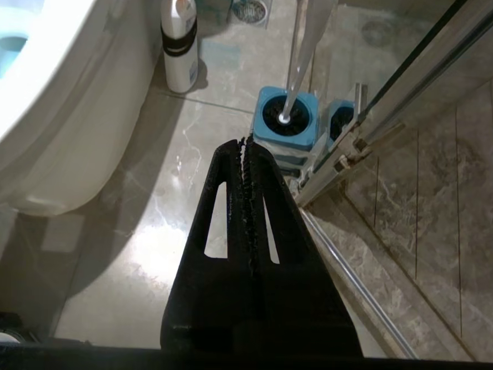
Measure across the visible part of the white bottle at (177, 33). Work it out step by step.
Actual span ≈ 5.8 cm
Edges: (162, 34), (196, 32)
Span in pixels = sqrt((196 - 162)^2 + (34 - 32)^2) = 34 px
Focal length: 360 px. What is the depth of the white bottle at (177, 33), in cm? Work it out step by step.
Depth = focal length * actual span / span in pixels = 360 * 5.8 / 34 = 61.4 cm
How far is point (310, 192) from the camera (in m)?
0.55
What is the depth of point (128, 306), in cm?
60.5
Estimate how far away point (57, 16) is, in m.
0.35
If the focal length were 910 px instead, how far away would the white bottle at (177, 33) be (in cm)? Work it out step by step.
Depth = focal length * actual span / span in pixels = 910 * 5.8 / 34 = 155.2 cm
